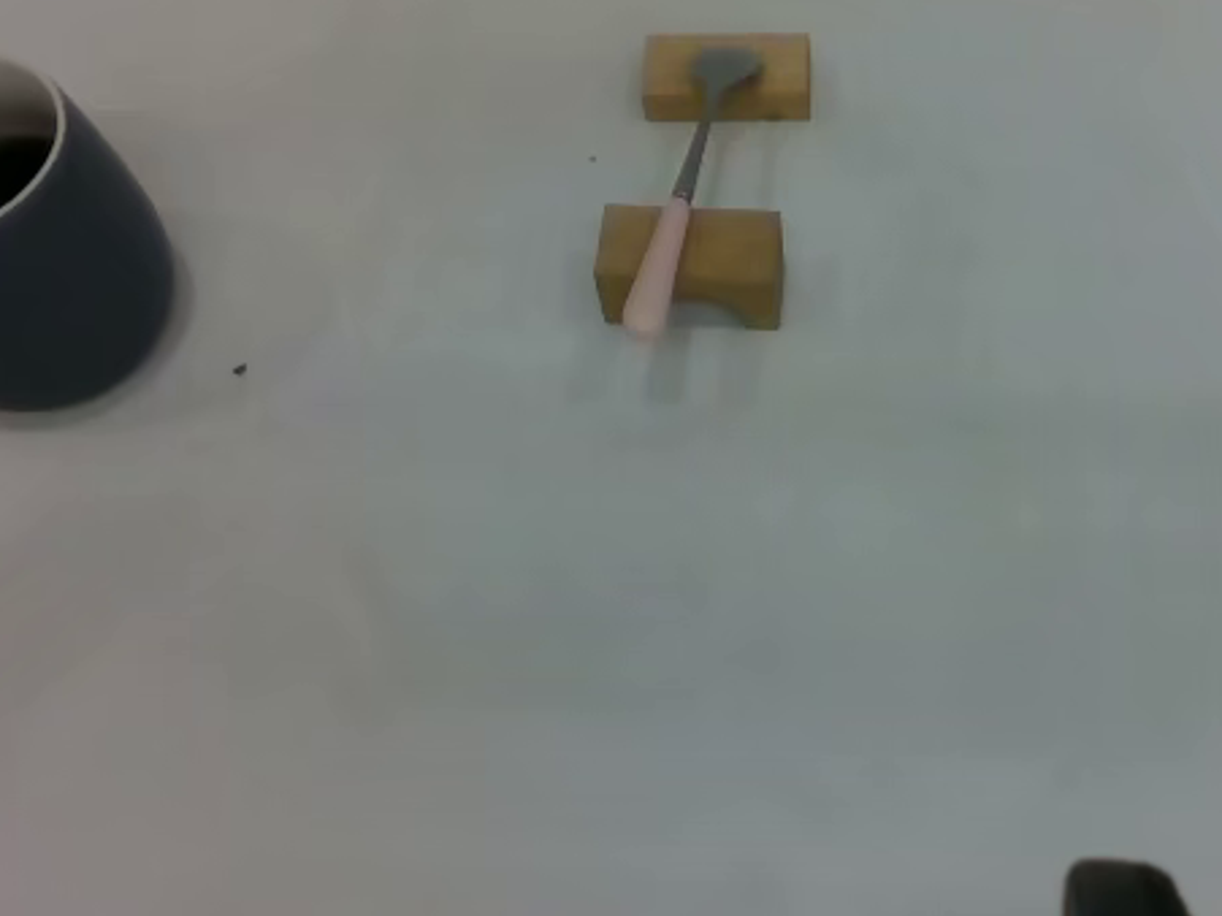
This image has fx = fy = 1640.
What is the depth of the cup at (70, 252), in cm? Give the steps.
True span ≈ 10.0 cm
Opposite edges: (70, 96), (70, 405)
Apparent span = 405 - 96 = 309 px
Depth = focal length * true span / apparent span = 1640 * 10.0 / 309 = 53.1 cm
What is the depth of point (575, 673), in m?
0.501
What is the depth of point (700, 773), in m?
0.486
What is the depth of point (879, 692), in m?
0.499
